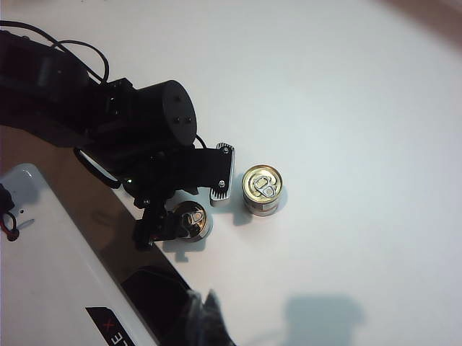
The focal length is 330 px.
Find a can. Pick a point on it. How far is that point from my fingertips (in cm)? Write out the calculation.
Where the fingertips would meet: pixel (204, 299), depth ≈ 9.6 cm
Can: pixel (262, 182), depth ≈ 43.3 cm
Forward = object depth - fingertip depth = 43.3 - 9.6 = 33.7 cm
Right of the fingertips ≈ 4.5 cm
Down from the fingertips ≈ -2.4 cm
Total distance = √(forward² + right² + down²) = √(33.7² + 4.5² + (-2.4)²) = 34.1 cm
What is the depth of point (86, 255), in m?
0.492
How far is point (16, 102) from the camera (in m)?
0.241
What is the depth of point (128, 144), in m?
0.301
